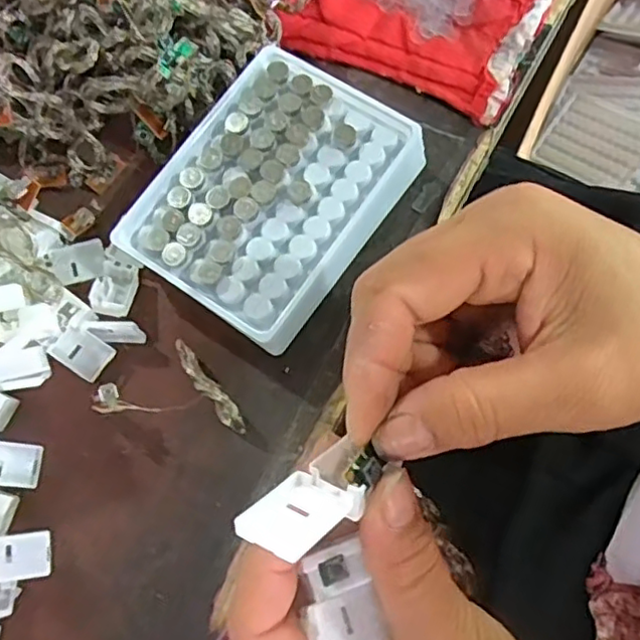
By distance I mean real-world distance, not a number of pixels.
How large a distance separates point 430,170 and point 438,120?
0.105 feet

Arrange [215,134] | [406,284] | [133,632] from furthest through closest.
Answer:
[215,134]
[133,632]
[406,284]

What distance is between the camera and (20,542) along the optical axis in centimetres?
28.3

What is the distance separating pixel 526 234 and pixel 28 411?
0.253 metres

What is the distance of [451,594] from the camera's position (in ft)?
0.601

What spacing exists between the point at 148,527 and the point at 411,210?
202mm

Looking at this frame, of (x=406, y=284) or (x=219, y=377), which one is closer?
(x=406, y=284)

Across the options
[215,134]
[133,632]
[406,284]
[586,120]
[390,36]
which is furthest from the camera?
[586,120]

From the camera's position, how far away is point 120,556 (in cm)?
29.3

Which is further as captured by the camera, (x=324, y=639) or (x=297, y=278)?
(x=297, y=278)

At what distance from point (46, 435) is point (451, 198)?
0.770 ft

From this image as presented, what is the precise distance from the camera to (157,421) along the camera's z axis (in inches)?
12.21

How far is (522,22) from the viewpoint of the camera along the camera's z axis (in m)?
0.350

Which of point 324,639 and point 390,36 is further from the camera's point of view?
point 390,36

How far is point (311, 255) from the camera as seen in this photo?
0.296 m

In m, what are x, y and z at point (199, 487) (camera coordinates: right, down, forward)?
(-0.056, 0.079, 0.299)

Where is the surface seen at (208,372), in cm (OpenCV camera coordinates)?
(-5.5, 2.6, 31.5)

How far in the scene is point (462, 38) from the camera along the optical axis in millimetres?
353

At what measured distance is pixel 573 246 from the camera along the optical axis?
0.558 ft

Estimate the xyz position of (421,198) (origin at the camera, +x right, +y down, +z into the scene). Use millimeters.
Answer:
(53, -63, 332)

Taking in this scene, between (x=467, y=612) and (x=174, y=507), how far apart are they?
15.8 cm

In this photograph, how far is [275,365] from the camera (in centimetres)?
31.2

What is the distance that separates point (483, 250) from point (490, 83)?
207mm
